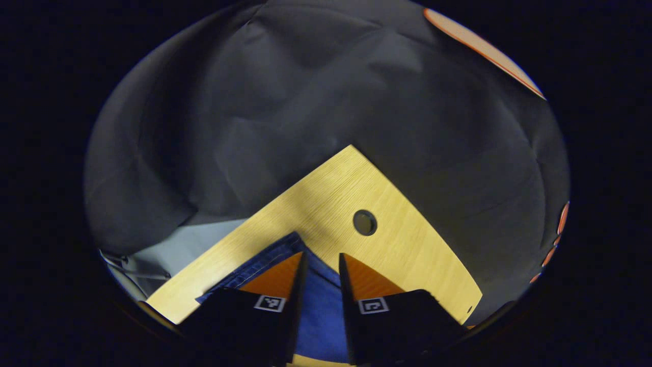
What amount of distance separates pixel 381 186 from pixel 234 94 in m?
0.455

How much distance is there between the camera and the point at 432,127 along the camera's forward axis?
0.758ft

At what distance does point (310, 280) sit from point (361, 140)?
351mm

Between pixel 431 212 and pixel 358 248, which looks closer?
pixel 358 248

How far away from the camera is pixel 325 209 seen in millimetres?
287

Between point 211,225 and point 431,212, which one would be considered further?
point 211,225

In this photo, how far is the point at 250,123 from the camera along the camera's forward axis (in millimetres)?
384

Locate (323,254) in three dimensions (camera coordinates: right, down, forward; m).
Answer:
(-0.003, 0.124, 0.239)

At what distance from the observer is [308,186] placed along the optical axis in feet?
0.986

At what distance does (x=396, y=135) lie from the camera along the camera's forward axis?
30.1 cm

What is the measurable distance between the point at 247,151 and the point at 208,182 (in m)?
0.273

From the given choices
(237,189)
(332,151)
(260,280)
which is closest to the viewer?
(260,280)

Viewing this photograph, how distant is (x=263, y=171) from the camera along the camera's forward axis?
514 millimetres

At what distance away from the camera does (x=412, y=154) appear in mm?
301

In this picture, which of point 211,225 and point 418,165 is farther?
point 211,225

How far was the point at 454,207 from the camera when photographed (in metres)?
0.284

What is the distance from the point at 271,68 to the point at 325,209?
1.212 ft

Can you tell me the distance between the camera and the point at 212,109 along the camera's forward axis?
31.7 centimetres

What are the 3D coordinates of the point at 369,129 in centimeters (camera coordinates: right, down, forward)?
(10.0, -14.5, 33.9)

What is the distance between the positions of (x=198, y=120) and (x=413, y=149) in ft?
1.822

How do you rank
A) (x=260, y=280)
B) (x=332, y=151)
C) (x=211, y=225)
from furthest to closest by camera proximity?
(x=211, y=225), (x=332, y=151), (x=260, y=280)

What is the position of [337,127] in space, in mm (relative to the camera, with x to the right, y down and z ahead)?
(30, -163, 377)

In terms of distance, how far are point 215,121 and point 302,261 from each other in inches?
18.23
